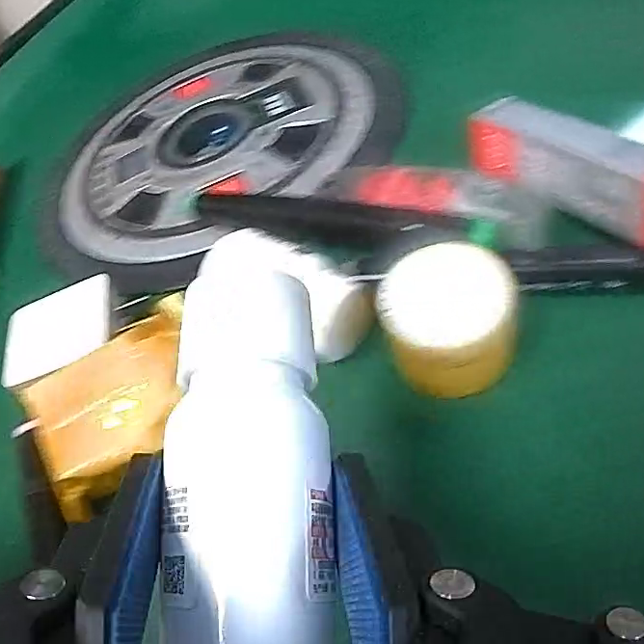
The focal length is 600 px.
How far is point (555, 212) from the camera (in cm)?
20.9
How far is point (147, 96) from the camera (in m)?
0.387
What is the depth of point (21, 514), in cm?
22.1
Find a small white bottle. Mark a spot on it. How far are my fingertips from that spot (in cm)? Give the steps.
Where the fingertips would meet: at (249, 492), depth ~ 12.9 cm
Small white bottle: at (249, 540), depth ~ 10.0 cm
Ahead = object depth - fingertip depth = 10.0 - 12.9 = -2.9 cm
Right of the fingertips ~ 0.0 cm
Down from the fingertips ~ 0.1 cm
Distance = sqrt(ahead**2 + right**2 + down**2) = sqrt((-2.9)**2 + 0.0**2 + 0.1**2) = 2.9 cm
